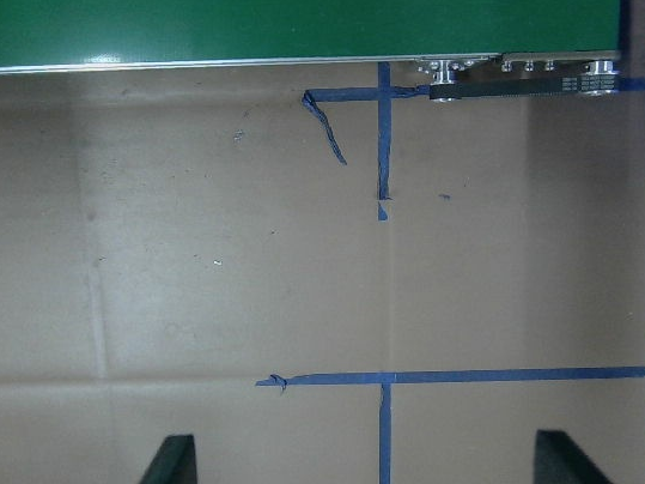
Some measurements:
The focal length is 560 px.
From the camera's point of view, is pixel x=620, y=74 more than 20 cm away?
Yep

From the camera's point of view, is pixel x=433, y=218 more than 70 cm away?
Nope

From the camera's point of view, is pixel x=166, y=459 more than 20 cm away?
Nope

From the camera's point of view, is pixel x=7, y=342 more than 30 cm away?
Yep

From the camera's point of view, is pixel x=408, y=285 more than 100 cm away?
Nope

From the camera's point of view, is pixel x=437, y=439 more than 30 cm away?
Yep

